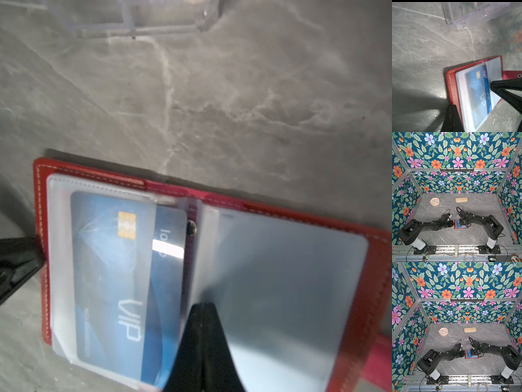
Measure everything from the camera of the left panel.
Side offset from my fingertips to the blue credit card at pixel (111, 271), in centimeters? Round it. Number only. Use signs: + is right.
-4
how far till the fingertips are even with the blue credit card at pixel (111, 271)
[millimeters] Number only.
13
